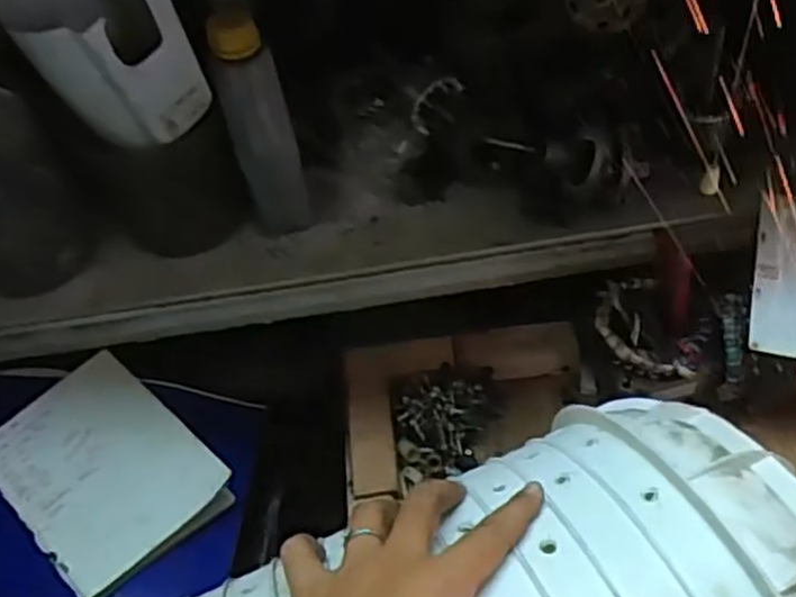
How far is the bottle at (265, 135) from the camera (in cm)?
72.6
